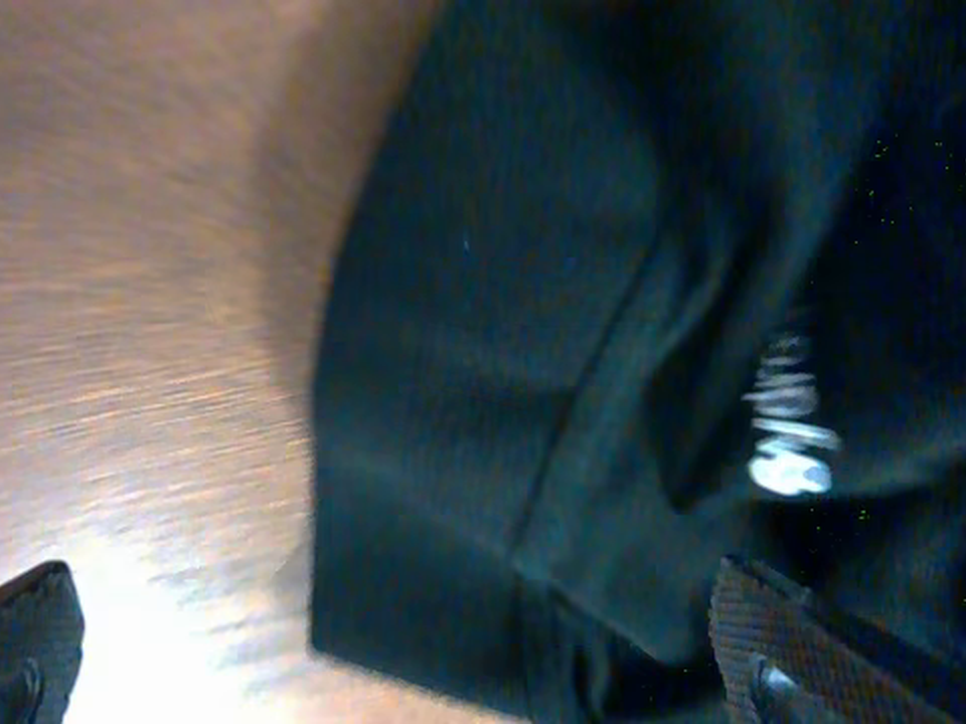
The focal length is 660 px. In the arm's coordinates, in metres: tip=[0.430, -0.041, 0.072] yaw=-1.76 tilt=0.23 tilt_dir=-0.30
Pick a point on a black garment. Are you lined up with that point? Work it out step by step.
Black garment: at (677, 290)
Where the gripper would land: (388, 430)
Gap right in the image ~ 0.072 m
Gap up in the image ~ 0.036 m
Image right, in the arm's axes = (cos(yaw), sin(yaw)) = (cos(-1.76), sin(-1.76)) = (-0.188, -0.982)
Image up, in the arm's axes = (-sin(yaw), cos(yaw)) = (0.982, -0.188)
Move = gap right * image right + gap up * image up = 0.072 * (-0.188, -0.982) + 0.036 * (0.982, -0.188) = (0.022, -0.077) m
Goal = tip + move = (0.430, -0.041) + (0.022, -0.077) = (0.452, -0.118) m
Length of the move = sqrt(0.022**2 + (-0.077)**2) = 0.080 m
Lined up (within 0.02 m)? 0.080 >= 0.02, so no
